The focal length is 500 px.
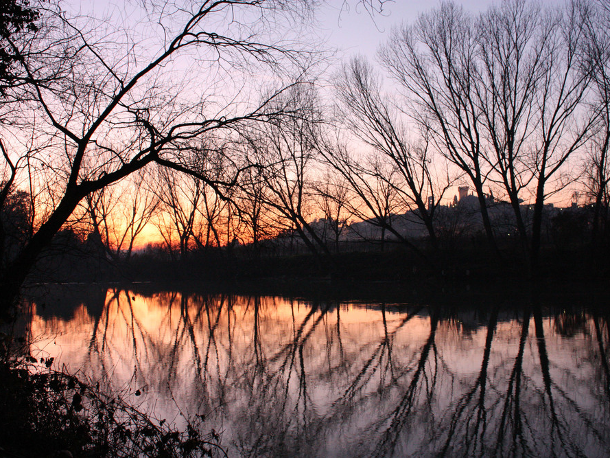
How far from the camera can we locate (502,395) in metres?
5.05

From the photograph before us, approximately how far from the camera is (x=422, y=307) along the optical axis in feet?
42.6

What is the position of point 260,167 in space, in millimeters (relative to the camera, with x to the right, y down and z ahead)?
(-513, -712, 5778)

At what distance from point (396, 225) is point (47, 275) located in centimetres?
3006

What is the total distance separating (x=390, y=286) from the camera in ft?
68.8

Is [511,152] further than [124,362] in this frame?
Yes

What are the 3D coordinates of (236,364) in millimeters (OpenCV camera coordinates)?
(-949, 1881, 6940)

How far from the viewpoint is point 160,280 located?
3647 cm

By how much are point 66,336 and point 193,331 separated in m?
2.58

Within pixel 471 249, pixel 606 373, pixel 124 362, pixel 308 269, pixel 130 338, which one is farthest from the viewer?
pixel 308 269

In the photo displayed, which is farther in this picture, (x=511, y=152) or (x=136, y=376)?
(x=511, y=152)

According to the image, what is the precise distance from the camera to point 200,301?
57.6 ft

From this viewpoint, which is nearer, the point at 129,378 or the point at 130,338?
the point at 129,378

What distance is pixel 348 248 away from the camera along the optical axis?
36.0 m

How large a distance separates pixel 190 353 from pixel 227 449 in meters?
4.07

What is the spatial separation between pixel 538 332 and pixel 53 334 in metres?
9.46

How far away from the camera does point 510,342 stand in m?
7.77

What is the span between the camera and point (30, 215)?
6.66 meters

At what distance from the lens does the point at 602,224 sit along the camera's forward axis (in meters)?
23.4

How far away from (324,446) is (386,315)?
310 inches

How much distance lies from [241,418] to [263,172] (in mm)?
2693

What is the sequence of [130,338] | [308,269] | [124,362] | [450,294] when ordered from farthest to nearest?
[308,269]
[450,294]
[130,338]
[124,362]

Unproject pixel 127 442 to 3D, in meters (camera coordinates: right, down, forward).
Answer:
(-1.34, 1.61, 3.80)
